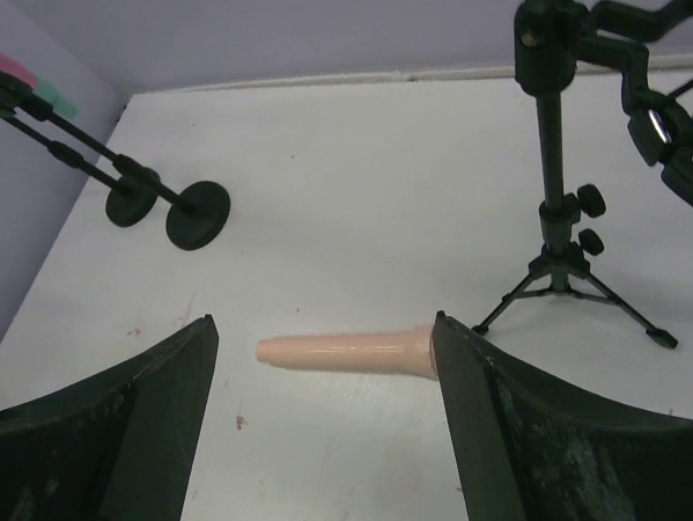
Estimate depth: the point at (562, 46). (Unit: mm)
174 mm
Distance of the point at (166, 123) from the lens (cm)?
80.7 cm
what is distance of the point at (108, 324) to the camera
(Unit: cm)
66.5 cm
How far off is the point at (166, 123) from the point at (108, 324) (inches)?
14.6 in
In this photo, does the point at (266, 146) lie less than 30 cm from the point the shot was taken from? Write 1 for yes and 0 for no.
0
